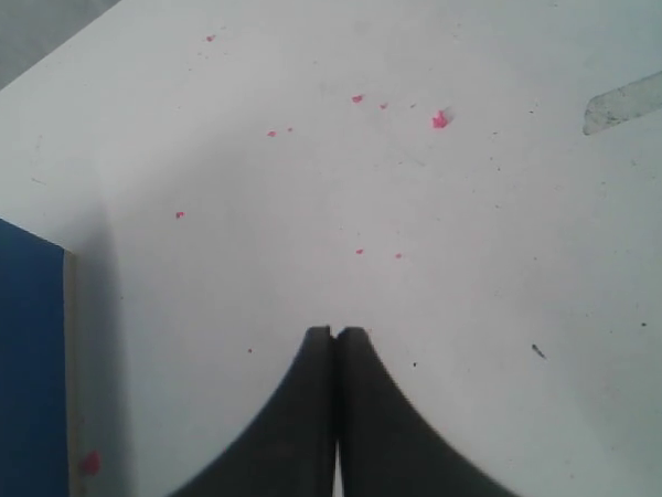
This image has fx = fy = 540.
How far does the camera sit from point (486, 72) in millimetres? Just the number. 319
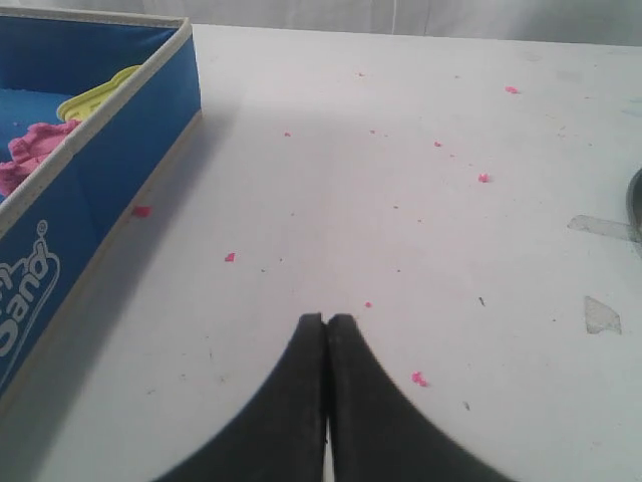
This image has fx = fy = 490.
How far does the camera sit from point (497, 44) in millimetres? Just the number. 663
